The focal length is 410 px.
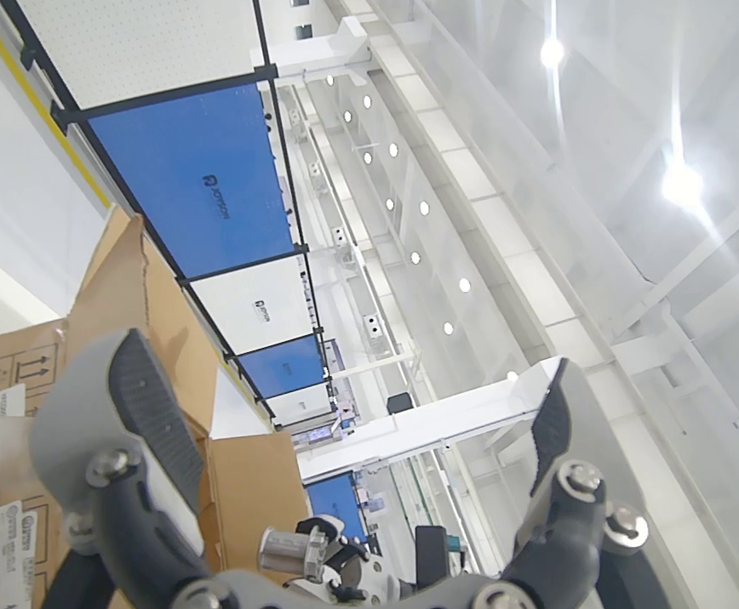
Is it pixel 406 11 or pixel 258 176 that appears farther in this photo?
pixel 406 11

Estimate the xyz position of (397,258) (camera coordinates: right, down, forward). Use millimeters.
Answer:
(544, -891, 8039)

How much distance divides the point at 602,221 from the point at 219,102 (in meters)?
4.417

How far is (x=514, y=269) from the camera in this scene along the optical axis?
5597mm

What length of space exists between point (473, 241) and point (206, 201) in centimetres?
451.3

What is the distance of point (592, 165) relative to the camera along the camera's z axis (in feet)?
16.044

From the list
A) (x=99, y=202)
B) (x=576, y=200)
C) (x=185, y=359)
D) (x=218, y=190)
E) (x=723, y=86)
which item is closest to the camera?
(x=185, y=359)

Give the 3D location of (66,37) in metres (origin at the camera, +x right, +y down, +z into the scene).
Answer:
(-1.425, -1.263, 1.876)

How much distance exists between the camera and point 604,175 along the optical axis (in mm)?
4786

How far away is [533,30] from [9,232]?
5.894 metres

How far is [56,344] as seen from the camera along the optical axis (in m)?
0.280

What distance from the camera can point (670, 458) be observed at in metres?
4.463

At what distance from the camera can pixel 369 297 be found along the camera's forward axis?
758.5cm

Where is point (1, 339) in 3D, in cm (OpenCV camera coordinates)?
(-27.7, 2.5, 28.4)

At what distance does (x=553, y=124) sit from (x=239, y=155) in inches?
168.76

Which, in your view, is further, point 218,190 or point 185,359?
point 218,190

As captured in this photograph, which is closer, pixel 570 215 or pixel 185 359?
pixel 185 359

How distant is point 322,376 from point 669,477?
417.7 centimetres

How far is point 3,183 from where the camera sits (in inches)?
59.70

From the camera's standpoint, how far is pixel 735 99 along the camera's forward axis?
137.28 inches

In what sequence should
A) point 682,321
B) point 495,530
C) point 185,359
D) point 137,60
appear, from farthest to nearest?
point 495,530 → point 682,321 → point 137,60 → point 185,359

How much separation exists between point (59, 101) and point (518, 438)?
6581 millimetres

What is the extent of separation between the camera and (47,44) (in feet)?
6.127
